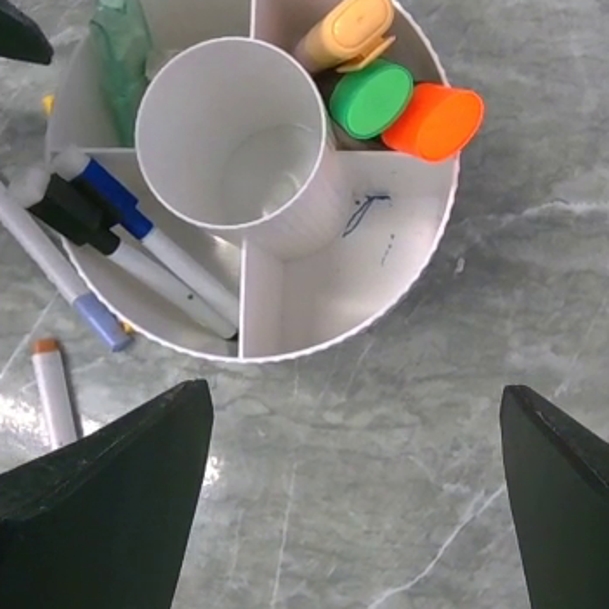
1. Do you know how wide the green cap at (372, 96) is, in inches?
1.0 in
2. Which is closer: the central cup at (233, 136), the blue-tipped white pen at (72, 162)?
The blue-tipped white pen
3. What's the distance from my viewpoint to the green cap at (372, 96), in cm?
21.0 cm
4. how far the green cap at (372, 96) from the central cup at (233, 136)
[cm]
10.4 cm
